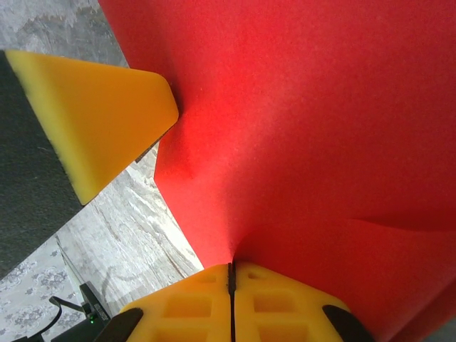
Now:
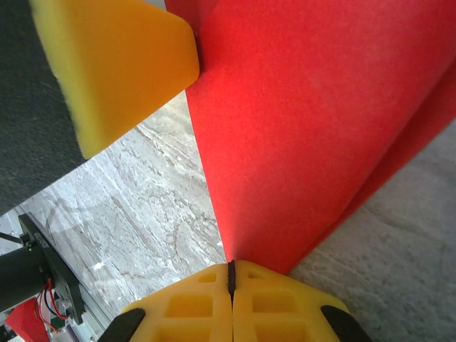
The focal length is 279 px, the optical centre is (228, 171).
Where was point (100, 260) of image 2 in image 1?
hidden
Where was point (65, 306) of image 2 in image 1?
out of view
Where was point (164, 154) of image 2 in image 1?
hidden
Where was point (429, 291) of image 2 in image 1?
out of view
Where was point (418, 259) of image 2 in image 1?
out of view
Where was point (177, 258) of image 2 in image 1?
out of view
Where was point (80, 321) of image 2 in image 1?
out of view
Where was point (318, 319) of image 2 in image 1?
on the gripper
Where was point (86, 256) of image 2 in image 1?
hidden
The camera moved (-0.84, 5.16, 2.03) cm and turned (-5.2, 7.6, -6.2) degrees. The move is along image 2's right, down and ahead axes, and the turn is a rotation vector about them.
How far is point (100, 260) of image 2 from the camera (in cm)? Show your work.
Match in image 1: hidden, so can't triangulate
Estimated depth ≈ 21.0 cm
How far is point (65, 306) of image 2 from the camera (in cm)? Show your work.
Match in image 1: out of view, so can't triangulate
Estimated depth ≈ 34.2 cm
